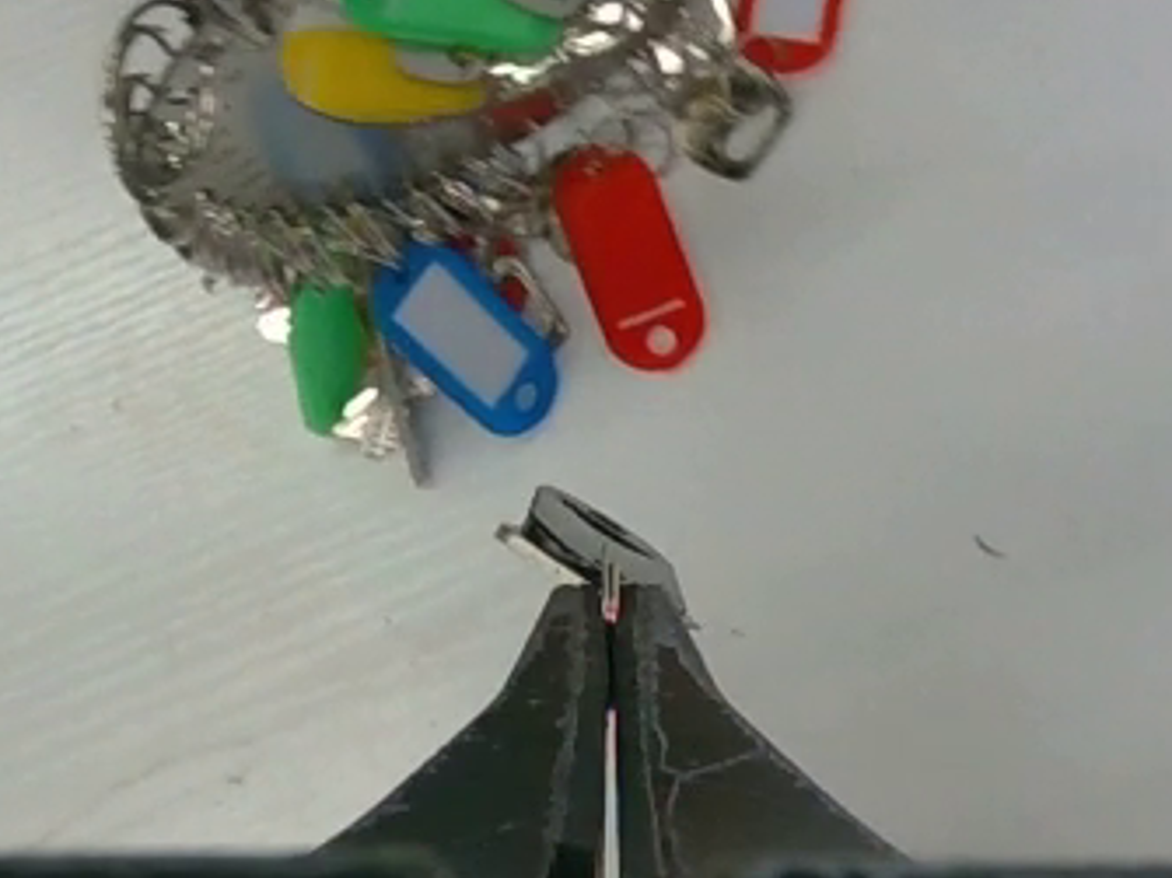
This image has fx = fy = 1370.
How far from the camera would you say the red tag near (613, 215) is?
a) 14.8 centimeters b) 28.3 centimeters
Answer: b
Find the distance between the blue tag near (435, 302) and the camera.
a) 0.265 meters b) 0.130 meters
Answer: a
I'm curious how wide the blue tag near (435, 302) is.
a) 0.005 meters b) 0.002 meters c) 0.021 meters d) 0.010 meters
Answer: c
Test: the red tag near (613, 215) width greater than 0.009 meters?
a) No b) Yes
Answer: b
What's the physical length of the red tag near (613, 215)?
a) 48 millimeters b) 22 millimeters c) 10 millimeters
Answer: a
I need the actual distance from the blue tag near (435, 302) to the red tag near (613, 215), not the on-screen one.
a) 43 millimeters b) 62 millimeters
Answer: a
